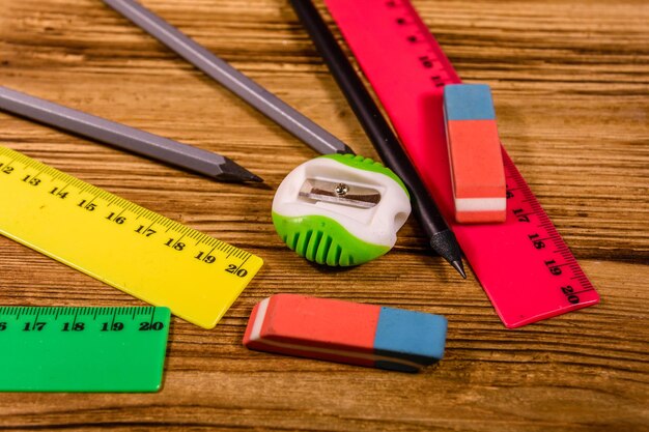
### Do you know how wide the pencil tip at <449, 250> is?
Around 6 millimetres.

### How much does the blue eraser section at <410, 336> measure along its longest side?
Around 18 millimetres.

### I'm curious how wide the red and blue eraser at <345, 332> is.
Around 15 millimetres.

